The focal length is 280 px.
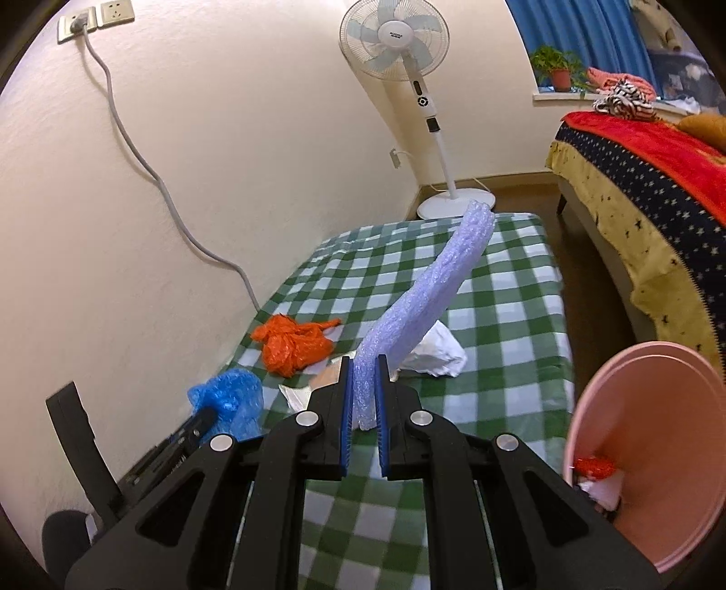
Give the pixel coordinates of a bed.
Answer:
(644,181)

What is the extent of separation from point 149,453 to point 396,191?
3.987 feet

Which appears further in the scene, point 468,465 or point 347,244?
point 347,244

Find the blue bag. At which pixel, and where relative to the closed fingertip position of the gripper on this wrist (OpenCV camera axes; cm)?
(231, 395), offset (-12.2, 5.3, 9.8)

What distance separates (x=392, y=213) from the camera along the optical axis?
110.5 centimetres

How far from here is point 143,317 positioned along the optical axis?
0.297 meters

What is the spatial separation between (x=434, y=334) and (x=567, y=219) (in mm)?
1097

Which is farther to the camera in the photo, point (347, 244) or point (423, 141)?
point (423, 141)

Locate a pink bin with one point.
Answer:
(654, 454)

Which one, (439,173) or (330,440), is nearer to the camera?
(330,440)

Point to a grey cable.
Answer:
[149,168]

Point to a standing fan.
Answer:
[399,41]

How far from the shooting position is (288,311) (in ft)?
1.521

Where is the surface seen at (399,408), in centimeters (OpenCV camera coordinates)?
(1.2, 3.5, 8.4)

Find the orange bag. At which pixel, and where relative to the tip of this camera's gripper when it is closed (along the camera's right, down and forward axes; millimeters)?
(295, 342), offset (-87, 20, 218)

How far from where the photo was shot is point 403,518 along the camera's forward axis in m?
0.173

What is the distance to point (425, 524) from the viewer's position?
162mm

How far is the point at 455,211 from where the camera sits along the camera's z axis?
1.169 m

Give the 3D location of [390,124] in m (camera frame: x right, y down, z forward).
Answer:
(0.138, -0.847, 1.169)

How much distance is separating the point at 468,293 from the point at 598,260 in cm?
79.7

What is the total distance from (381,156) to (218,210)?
835mm

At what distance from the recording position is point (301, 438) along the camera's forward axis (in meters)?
0.069

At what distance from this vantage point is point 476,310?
31.6 centimetres
